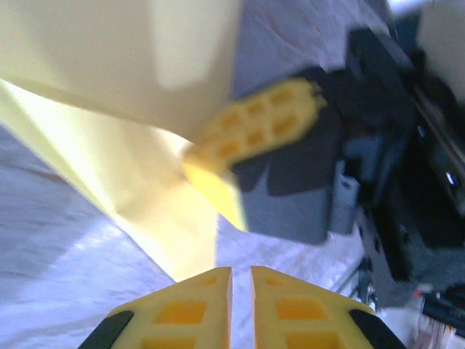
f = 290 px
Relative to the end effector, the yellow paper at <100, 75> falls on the left.
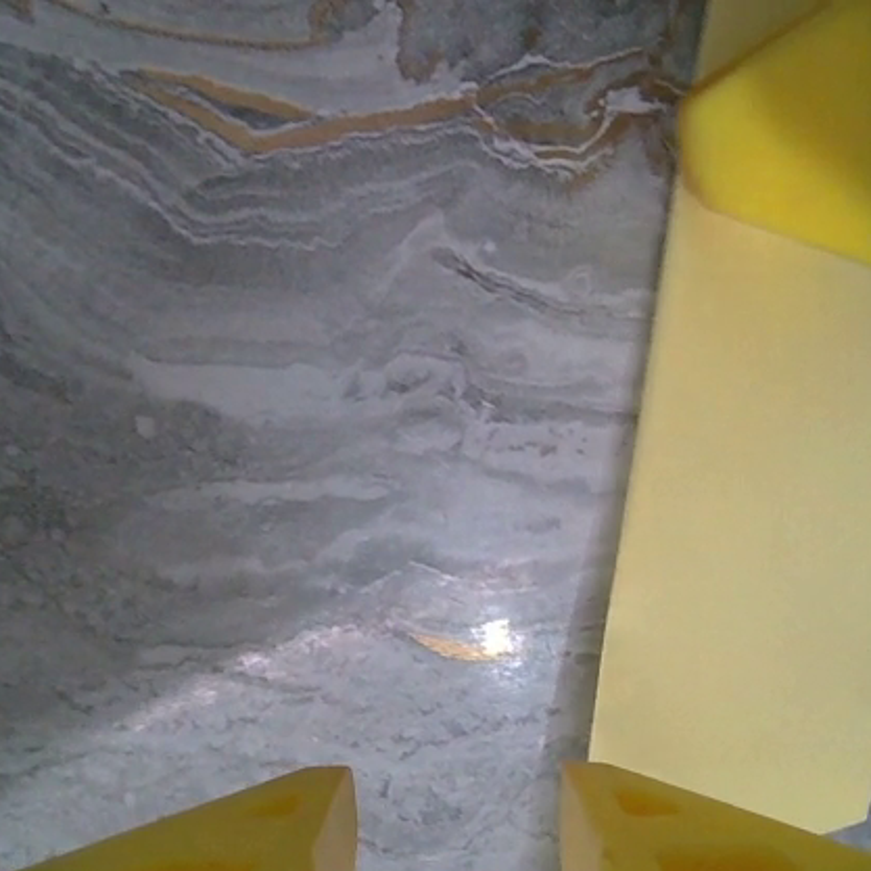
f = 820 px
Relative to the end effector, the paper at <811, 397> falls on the right.
